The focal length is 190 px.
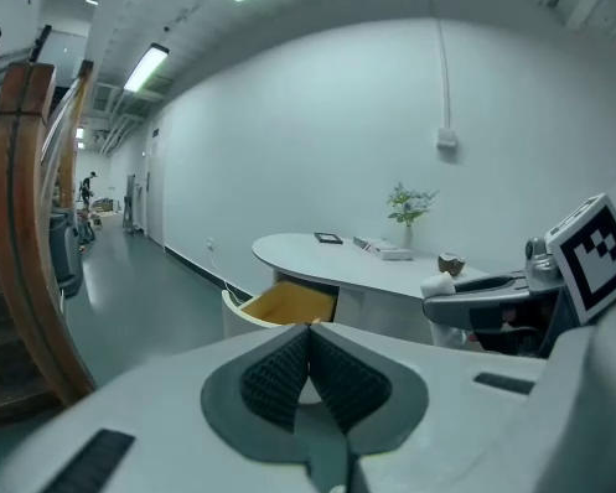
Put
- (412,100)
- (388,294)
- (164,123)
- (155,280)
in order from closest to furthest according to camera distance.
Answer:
1. (388,294)
2. (412,100)
3. (155,280)
4. (164,123)

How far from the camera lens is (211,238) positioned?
5.336ft

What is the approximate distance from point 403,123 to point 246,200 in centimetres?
114.2

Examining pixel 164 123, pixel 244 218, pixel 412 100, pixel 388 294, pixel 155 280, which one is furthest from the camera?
pixel 164 123

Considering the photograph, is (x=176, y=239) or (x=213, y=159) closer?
(x=213, y=159)

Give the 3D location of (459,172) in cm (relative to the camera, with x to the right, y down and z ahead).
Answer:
(72.4, -34.1, 71.1)

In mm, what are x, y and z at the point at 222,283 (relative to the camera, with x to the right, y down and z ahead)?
(-792, 348, 1637)

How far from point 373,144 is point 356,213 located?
0.385 m

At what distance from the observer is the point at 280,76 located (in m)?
1.031

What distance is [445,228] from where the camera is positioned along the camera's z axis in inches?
31.03

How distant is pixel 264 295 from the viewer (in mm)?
608

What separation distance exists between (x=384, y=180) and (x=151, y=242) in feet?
10.629

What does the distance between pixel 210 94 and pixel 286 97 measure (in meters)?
1.040

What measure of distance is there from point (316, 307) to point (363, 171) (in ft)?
2.374

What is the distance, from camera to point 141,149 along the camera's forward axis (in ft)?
7.939

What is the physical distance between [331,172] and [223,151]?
3.304ft

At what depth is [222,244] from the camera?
1555 mm

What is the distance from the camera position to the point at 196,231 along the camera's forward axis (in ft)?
5.704

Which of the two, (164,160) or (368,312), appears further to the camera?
(164,160)

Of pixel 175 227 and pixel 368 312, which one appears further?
pixel 175 227

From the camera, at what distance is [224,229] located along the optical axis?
150.9 centimetres

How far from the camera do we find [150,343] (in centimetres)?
88.1

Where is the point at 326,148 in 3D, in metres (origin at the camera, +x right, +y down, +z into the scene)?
(0.109, -0.568, 0.991)
